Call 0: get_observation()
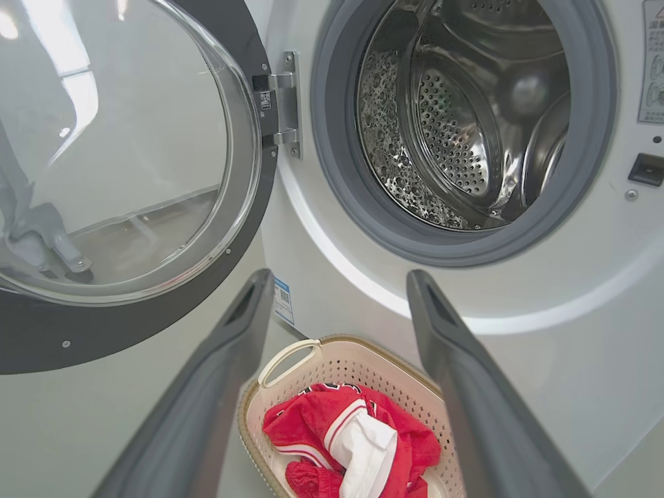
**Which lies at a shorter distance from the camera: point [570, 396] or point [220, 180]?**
Point [570, 396] is closer to the camera.

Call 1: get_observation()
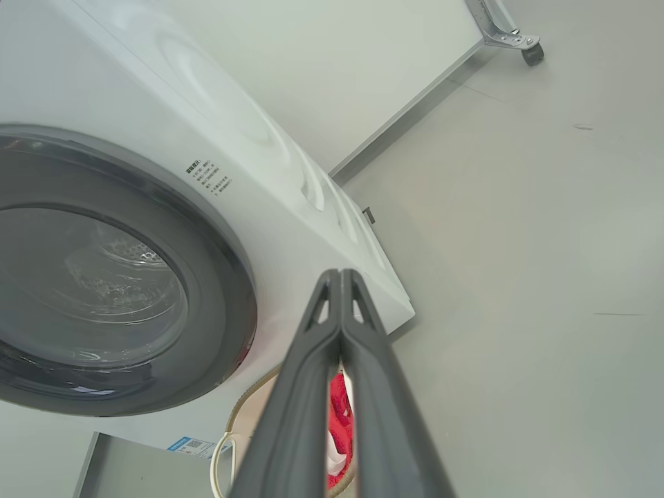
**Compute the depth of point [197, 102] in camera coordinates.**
I'd say 42.9 centimeters.

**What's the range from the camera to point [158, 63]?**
Its depth is about 40.4 centimeters.

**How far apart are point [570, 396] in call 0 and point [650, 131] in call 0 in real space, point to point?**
roughly 25.6 centimeters

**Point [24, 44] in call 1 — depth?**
Close to 30.9 centimeters.

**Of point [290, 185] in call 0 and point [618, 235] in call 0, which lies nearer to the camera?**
The nearer one is point [618, 235] in call 0.

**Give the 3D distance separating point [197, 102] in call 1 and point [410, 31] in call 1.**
Around 73.4 centimeters.

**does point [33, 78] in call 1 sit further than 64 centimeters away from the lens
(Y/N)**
N

